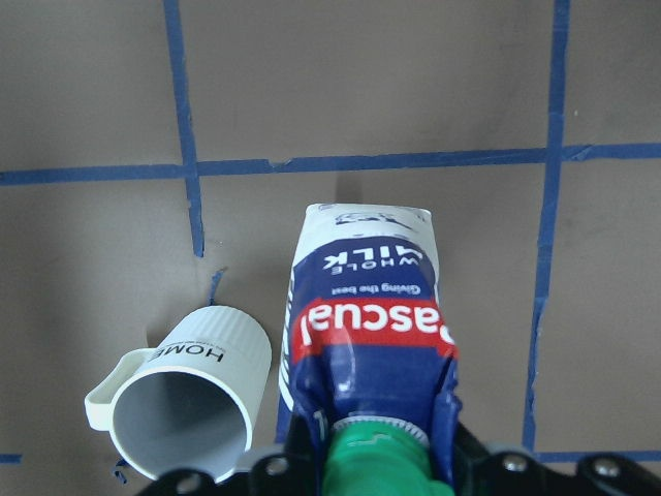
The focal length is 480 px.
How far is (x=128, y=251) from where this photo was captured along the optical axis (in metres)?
0.351

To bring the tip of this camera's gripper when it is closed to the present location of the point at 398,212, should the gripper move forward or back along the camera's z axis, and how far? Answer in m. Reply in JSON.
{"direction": "forward", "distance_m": 0.080}

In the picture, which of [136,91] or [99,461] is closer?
[136,91]

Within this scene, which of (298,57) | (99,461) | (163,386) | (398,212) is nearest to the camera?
(398,212)

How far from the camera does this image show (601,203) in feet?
1.068

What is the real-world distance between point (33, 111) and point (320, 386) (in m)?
0.302

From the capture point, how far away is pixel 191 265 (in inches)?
13.86

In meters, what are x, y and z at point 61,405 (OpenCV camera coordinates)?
(-0.222, 0.129, 0.391)

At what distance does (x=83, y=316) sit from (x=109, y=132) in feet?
0.468

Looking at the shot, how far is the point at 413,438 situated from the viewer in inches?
5.45

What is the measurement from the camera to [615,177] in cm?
32.0

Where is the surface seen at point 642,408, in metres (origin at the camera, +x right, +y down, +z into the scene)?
(0.238, 0.123, 0.367)

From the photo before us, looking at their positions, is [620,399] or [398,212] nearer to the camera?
[398,212]

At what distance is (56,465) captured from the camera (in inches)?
16.08

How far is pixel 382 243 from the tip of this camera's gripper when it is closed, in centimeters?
6.9

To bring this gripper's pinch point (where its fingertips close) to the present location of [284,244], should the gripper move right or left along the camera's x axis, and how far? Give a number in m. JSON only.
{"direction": "left", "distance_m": 0.046}

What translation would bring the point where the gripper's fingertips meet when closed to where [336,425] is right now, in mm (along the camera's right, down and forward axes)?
(-11, -5, -17)

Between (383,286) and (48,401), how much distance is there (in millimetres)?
354

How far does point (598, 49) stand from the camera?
0.300 m

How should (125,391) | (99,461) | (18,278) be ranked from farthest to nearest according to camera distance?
(99,461), (18,278), (125,391)

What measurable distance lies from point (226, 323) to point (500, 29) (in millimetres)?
261

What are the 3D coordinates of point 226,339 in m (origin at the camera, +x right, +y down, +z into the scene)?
(-0.069, 0.059, 0.312)

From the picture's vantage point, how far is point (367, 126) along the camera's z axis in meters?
0.319

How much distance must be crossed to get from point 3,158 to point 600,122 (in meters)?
0.407

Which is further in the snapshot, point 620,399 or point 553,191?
point 620,399

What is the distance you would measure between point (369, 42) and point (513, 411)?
29.1 centimetres

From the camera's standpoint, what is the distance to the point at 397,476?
0.404ft
